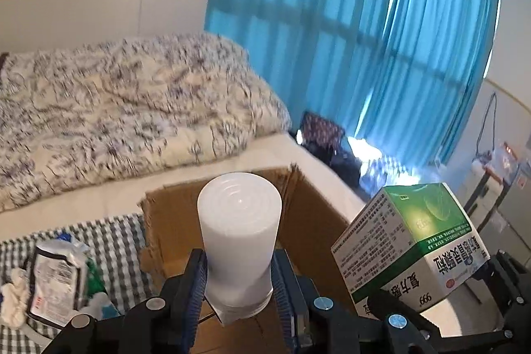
> Using depth, how far is the open cardboard box at x=313, y=215 from the carton at x=412, y=248?
9.3 inches
> In the real world, how wide is the white bottle at x=239, y=239?
1.1 inches
> How far is the white bottle at x=239, y=239 away from the crumpled foil pouch at x=56, y=278?
13.0 inches
> In this image, which is closer: the patterned quilt at x=83, y=116 or the carton at x=412, y=248?
the carton
> From the camera's point of view, is the white bottle at x=239, y=239 or the open cardboard box at x=313, y=215 farther away?
the open cardboard box
